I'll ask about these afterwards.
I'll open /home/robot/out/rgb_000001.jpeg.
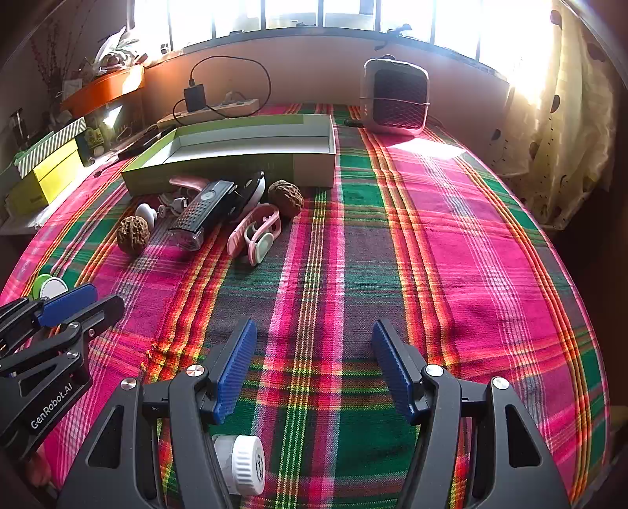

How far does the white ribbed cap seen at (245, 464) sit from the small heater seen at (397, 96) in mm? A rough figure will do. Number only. 433
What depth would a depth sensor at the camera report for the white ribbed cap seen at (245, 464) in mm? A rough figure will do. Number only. 59
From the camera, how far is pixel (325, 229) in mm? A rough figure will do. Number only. 180
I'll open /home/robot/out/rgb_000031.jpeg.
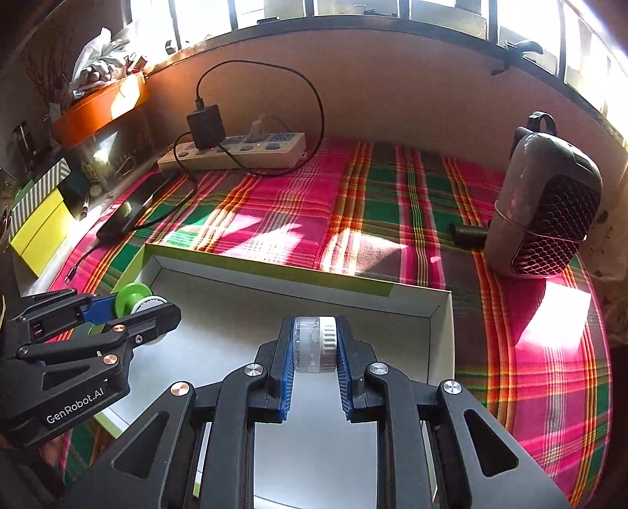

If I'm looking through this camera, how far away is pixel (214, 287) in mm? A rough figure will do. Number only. 184
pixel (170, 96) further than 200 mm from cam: Yes.
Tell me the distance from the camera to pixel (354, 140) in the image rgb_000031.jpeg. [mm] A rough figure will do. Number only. 358
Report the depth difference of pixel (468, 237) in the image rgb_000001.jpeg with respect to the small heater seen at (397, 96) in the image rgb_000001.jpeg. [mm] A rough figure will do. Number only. -116
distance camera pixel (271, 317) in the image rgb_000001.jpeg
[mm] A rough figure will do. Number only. 131
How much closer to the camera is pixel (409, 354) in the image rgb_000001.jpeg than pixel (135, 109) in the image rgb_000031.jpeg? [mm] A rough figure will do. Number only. 246
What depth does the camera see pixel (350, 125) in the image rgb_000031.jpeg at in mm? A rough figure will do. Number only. 346
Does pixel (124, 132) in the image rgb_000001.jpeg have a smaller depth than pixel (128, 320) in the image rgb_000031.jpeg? No.
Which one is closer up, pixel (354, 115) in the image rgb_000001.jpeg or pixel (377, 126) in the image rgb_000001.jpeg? pixel (377, 126) in the image rgb_000001.jpeg
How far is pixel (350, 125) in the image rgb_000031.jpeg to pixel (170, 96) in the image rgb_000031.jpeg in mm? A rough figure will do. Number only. 390
